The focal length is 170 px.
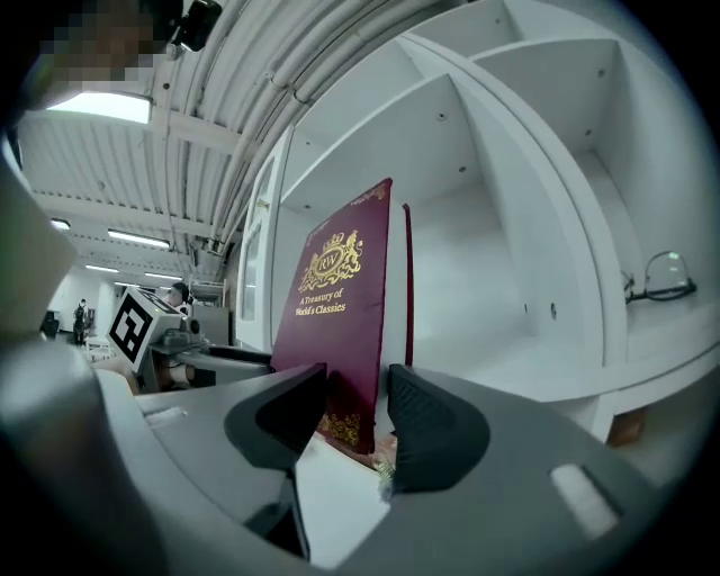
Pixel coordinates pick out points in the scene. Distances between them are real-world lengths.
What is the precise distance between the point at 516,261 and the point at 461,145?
0.207 m

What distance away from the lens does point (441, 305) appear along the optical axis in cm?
32.2

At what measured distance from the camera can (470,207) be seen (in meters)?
0.292

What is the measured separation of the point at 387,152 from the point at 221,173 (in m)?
2.259

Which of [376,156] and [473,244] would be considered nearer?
[376,156]

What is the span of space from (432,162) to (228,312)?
274.0cm

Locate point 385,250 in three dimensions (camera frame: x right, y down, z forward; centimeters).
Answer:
(1.7, -2.3, 11.2)

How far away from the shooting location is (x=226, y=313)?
2009 millimetres

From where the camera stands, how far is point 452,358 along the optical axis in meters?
0.298

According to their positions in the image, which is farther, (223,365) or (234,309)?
(234,309)

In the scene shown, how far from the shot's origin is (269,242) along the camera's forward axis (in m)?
0.318

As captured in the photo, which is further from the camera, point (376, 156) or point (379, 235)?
point (376, 156)

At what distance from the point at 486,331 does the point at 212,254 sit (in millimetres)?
4021

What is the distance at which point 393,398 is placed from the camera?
0.278 feet

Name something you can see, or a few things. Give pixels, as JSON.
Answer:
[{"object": "glowing ceiling strip light", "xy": [95, 107]}]

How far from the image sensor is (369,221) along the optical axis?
0.418ft

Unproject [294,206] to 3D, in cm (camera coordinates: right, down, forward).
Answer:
(-15.0, -18.1, 35.7)

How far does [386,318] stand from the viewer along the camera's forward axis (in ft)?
0.333
